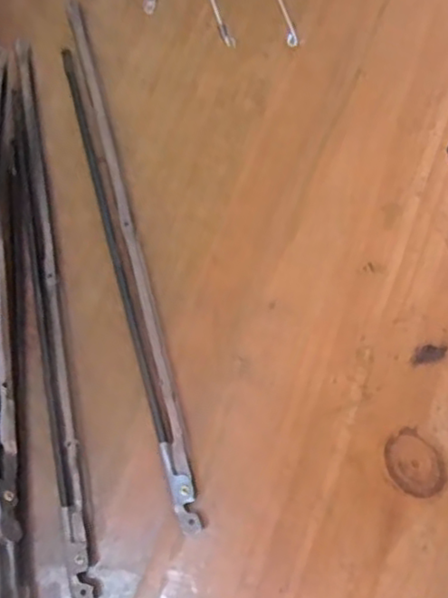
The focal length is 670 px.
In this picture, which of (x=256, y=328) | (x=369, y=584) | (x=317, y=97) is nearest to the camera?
(x=369, y=584)

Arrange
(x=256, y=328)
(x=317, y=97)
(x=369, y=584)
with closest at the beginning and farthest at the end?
1. (x=369, y=584)
2. (x=256, y=328)
3. (x=317, y=97)

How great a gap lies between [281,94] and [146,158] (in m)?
0.052

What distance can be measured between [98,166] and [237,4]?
0.080 m

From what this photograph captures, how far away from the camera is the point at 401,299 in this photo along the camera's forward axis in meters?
0.214

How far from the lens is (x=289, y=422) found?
205 mm

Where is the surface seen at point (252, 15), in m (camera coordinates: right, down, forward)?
(0.011, -0.103, 0.250)

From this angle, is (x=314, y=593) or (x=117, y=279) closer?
(x=314, y=593)

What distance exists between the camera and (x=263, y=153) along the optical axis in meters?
0.232

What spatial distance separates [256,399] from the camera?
0.208 metres

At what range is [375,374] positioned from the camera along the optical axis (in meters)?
0.207

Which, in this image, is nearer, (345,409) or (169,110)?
(345,409)

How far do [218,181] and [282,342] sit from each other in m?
0.060

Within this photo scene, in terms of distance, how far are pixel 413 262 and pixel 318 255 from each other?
0.031m

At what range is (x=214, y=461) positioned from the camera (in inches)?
8.03

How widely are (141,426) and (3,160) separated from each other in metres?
0.103

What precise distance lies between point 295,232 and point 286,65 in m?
0.064

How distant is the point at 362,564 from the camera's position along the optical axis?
191 millimetres

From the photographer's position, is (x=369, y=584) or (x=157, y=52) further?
(x=157, y=52)

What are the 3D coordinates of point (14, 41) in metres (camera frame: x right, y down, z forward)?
(-0.075, -0.093, 0.254)

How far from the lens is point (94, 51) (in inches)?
9.85

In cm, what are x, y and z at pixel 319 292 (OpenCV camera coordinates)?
(3.1, -0.2, 21.6)

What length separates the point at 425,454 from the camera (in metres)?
0.199
